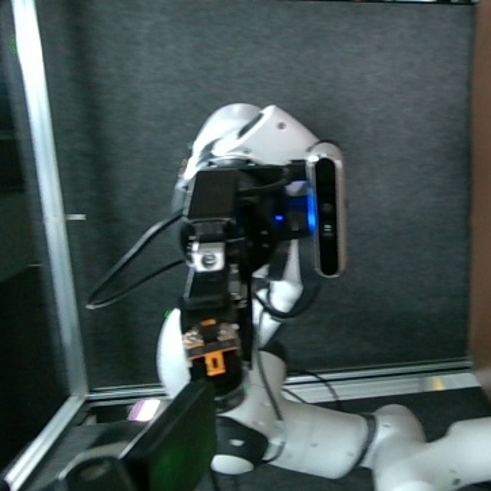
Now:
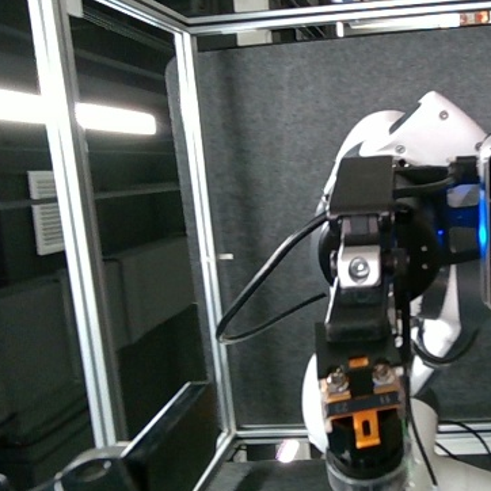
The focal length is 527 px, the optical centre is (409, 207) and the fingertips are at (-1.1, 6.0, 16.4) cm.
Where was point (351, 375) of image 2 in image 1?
[203, 330]
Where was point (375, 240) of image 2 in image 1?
[220, 238]
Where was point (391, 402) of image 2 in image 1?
[231, 345]
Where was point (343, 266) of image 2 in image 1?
[198, 257]
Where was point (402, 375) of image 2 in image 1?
[238, 328]
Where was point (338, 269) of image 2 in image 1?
[194, 258]
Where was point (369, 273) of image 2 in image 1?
[216, 261]
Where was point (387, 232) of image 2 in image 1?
[229, 231]
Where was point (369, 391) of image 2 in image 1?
[216, 339]
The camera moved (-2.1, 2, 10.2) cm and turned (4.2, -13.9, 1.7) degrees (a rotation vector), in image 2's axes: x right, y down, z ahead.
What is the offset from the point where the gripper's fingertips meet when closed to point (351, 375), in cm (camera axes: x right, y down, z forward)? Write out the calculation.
In image 1: (203, 330)
Lens distortion: small
Without the rotation = (203, 330) rotated by (-4.2, 13.9, -1.7) degrees = (342, 367)
Shift in x = 342 - 351 = -9 px, too small to triangulate
Depth: about 21.5 cm
Right of the camera = (x - centre x) * depth / focal length = (351 - 409) * 21.5 / 527 = -2.4 cm
Down from the camera = (y - centre y) * depth / focal length = (375 - 207) * 21.5 / 527 = 6.9 cm
From the fingertips = (right, down, depth) - fingertips = (-2.4, 6.9, 21.5) - (-1.1, 6.0, 16.4) = (-1.3, 0.9, 5.1) cm
Would the fingertips close on that exact spot? no
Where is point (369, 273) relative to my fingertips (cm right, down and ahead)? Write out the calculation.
In image 1: (216, 261)
Lens distortion: too large to triangulate
Depth: about 22.3 cm
Right of the camera = (x - centre x) * depth / focal length = (369 - 409) * 22.3 / 527 = -1.7 cm
Down from the camera = (y - centre y) * depth / focal length = (273 - 207) * 22.3 / 527 = 2.8 cm
From the fingertips = (right, down, depth) - fingertips = (-1.7, 2.8, 22.3) - (-1.1, 6.0, 16.4) = (-0.6, -3.2, 5.9) cm
Would the fingertips close on that exact spot? no
